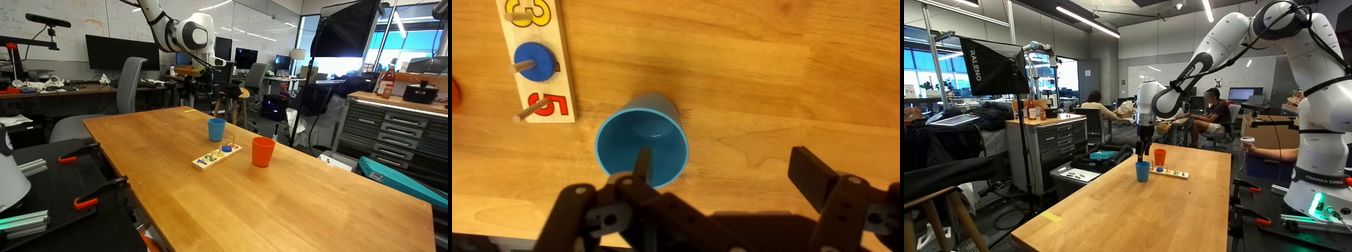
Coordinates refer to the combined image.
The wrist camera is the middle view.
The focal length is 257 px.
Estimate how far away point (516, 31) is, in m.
0.25
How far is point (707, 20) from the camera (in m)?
0.25
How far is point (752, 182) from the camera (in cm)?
32.3
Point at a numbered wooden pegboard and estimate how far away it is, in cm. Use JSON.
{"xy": [546, 35], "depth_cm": 24.9}
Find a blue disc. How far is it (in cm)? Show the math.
Pixel: (544, 65)
Edge pixels: (522, 76), (546, 47)
Size in the image = sqrt((546 - 522)^2 + (76 - 47)^2) = 38 px
Physical size: about 3.9 cm
Distance from the camera = focal length * physical size / size in the image = 257 * 3.9 / 38 = 26.4 cm
